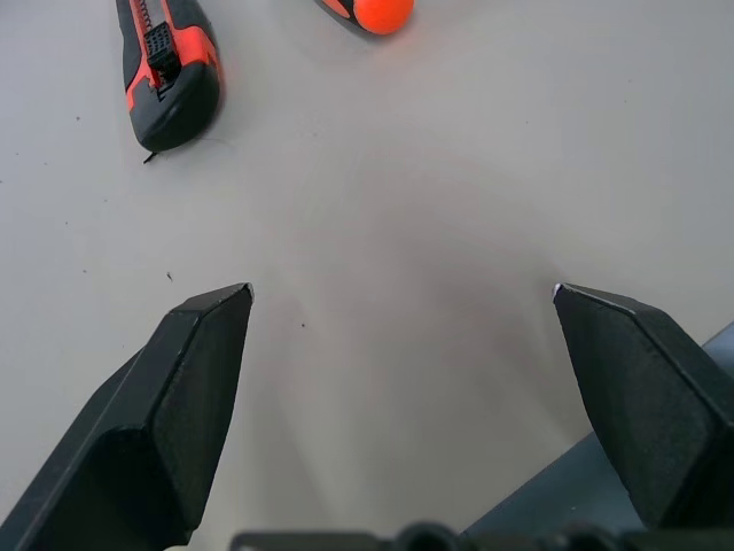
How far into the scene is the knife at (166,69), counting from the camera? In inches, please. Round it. 6 inches
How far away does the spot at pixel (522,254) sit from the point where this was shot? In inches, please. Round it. 4 inches
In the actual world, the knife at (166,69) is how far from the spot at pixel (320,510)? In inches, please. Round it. 6 inches
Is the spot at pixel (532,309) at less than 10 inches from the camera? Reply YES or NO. YES
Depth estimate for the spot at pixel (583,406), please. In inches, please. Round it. 4 inches
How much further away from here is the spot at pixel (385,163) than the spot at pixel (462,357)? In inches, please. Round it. 1 inch
